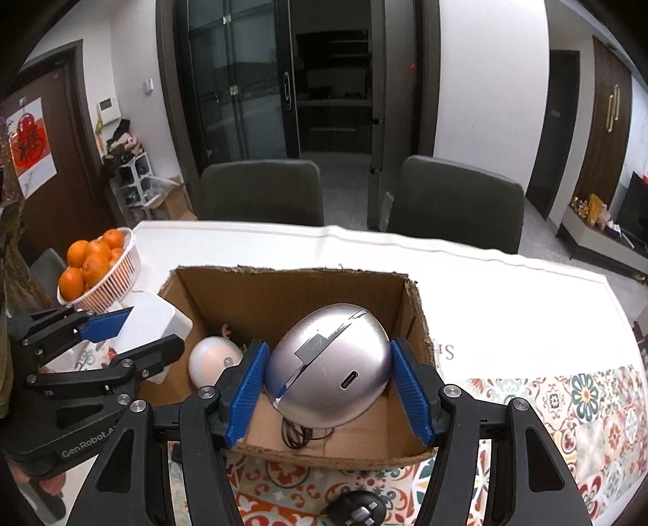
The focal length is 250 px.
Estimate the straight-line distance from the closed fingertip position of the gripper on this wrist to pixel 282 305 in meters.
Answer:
0.114

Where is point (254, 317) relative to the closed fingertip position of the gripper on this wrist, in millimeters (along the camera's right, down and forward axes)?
(-78, 4, 123)

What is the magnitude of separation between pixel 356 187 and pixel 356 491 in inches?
90.05

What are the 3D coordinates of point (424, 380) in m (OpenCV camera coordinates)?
(0.035, 0.037, 0.081)

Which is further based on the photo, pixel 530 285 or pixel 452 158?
pixel 452 158

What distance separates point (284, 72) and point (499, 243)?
48.82 inches

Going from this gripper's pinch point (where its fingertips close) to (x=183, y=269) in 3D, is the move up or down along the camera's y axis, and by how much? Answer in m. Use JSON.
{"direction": "up", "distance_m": 0.045}

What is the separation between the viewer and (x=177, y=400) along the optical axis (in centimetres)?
20.5

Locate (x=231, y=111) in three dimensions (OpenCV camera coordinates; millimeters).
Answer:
(-565, -984, 1141)

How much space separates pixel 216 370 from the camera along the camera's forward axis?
0.227 meters

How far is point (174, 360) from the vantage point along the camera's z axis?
0.127 m

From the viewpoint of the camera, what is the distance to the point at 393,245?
0.465m

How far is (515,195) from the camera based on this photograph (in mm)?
496

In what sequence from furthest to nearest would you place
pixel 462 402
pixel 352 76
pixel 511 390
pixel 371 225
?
pixel 352 76 → pixel 371 225 → pixel 511 390 → pixel 462 402

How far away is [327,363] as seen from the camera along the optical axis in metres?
0.097

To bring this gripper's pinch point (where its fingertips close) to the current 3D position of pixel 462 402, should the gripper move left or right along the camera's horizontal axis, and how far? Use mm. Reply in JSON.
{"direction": "right", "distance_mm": 43}

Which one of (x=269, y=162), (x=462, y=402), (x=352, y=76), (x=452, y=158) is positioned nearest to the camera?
(x=462, y=402)

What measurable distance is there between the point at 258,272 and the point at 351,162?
2881 millimetres

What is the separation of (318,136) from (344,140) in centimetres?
32.5

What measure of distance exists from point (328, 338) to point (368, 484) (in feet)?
0.701

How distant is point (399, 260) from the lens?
0.433m

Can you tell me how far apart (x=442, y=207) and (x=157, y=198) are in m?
1.641

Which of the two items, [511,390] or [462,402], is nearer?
[462,402]

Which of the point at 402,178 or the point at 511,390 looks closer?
the point at 511,390

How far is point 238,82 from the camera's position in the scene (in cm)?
100.5

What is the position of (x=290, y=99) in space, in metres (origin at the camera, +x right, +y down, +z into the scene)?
(-0.192, -0.931, 1.045)

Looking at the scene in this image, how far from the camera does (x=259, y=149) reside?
131.7 cm
